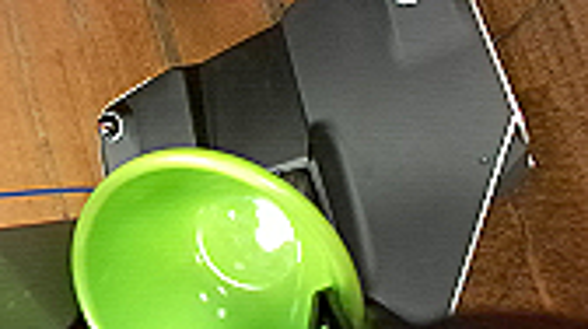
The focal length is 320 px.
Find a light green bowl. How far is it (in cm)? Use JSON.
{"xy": [208, 250], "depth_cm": 15.7}
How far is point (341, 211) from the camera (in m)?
0.402
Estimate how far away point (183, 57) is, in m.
0.856
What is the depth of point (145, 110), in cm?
56.9
